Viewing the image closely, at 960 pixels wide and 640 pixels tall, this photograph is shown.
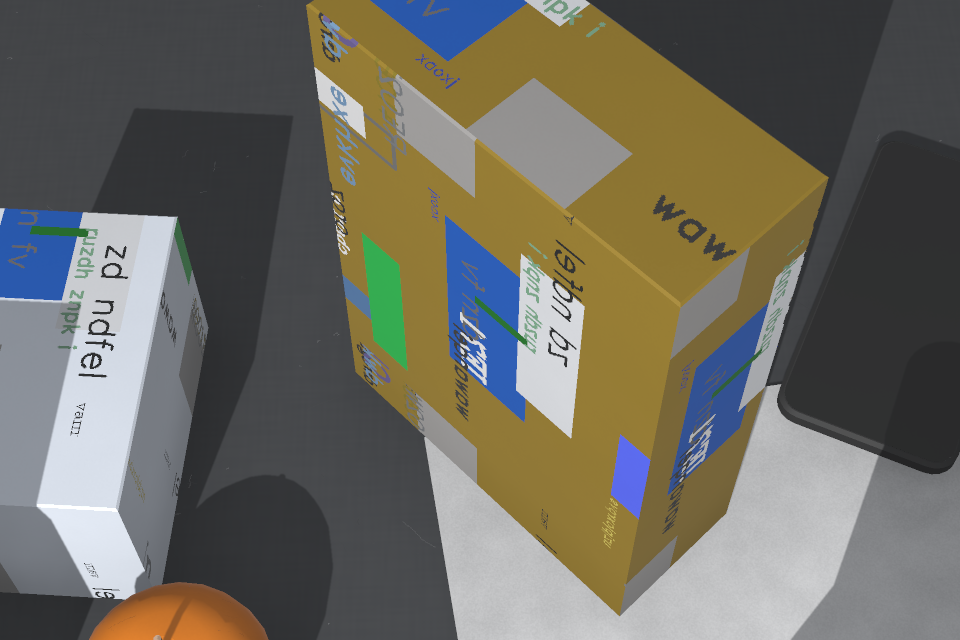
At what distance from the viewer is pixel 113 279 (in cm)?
56.9

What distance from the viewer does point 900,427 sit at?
0.615 metres

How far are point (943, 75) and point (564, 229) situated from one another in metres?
0.365

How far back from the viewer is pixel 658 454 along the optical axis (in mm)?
478

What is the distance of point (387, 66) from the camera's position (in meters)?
0.445

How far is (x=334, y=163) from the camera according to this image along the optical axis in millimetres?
517

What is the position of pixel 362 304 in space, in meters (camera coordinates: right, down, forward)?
(-0.043, -0.006, 0.581)

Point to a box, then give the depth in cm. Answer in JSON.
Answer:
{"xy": [559, 263], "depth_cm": 43.9}

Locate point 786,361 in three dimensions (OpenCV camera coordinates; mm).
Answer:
(125, 17, 643)

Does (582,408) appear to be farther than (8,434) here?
No

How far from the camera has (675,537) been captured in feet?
1.858

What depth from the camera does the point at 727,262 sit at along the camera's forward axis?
1.344 ft

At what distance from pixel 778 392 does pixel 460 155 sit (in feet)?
0.784

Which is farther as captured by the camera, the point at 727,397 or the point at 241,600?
the point at 241,600

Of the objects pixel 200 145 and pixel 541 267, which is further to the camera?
pixel 200 145

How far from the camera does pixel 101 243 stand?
0.578m

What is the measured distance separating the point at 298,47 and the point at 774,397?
0.902 ft

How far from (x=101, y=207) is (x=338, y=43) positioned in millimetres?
259
